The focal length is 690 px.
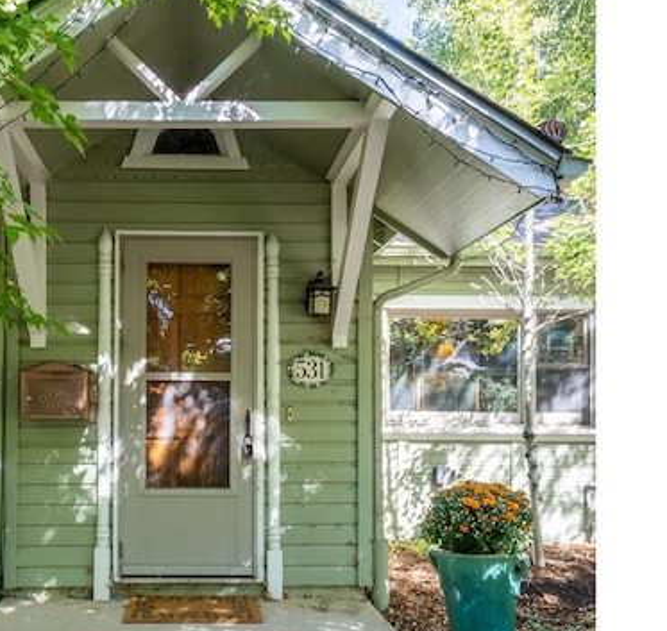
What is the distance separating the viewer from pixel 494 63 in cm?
690

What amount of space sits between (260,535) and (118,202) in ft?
7.68

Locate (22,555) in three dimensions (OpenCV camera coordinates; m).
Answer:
(-1.97, 1.52, 4.13)

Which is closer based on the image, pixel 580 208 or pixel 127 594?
pixel 127 594

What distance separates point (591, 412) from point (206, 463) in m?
4.43

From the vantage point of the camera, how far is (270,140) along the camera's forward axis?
182 inches

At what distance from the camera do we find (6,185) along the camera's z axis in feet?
9.18

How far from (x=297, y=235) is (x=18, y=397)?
6.79 ft

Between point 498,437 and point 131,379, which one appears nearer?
point 131,379

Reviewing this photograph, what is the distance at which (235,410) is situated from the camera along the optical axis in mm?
4417

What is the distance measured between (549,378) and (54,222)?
5115 mm

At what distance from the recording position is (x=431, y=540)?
12.1 ft

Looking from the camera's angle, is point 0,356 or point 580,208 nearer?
point 0,356

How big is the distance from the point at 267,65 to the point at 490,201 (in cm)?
148

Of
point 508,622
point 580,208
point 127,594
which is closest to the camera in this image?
point 508,622

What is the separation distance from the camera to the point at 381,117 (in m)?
3.51

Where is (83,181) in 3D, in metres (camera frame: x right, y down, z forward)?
(-1.62, -0.86, 4.50)

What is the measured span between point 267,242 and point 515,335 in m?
3.63

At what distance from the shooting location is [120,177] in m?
4.53

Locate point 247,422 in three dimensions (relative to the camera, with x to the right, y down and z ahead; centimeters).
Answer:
(-56, 71, 440)

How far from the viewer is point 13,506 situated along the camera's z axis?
13.6 ft

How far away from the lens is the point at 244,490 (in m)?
4.34

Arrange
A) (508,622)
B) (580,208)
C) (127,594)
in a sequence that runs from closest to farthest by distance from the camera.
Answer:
(508,622) → (127,594) → (580,208)
